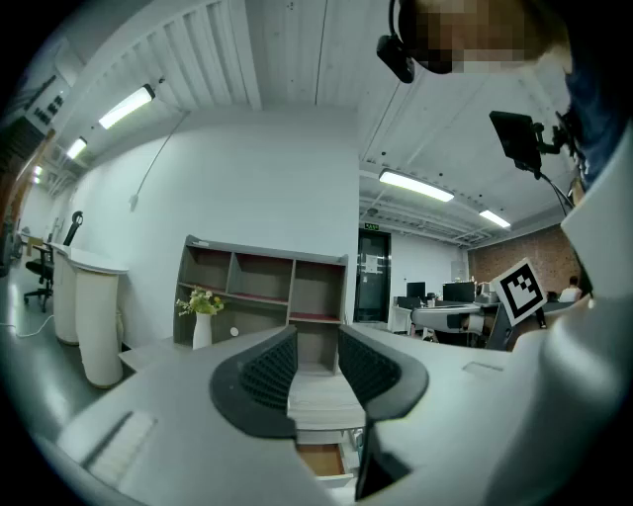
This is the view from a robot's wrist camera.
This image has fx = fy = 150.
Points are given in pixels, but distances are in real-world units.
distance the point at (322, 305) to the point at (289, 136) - 50.5 inches
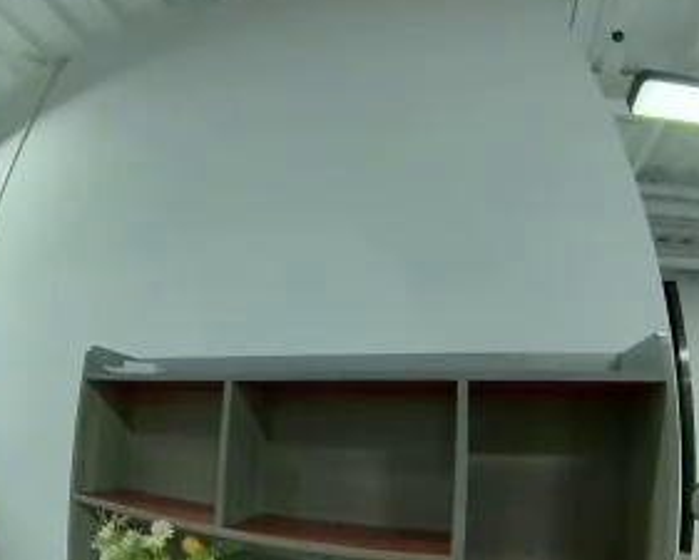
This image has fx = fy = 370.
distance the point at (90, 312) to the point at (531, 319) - 36.4 inches
